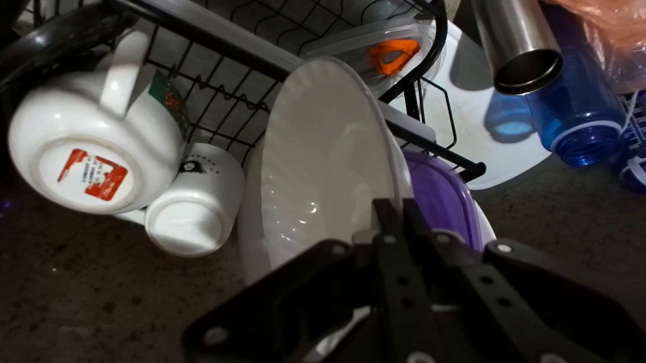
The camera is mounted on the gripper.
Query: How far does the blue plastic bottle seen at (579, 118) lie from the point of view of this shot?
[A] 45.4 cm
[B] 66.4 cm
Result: A
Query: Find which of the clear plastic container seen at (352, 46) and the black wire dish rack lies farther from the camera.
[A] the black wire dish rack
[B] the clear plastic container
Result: B
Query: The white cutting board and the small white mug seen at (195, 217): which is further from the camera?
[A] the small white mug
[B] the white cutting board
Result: B
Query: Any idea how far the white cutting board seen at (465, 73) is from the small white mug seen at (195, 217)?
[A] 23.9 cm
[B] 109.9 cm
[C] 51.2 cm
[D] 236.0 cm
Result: C
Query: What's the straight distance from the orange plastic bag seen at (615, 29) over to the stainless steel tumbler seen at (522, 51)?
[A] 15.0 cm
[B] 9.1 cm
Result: A
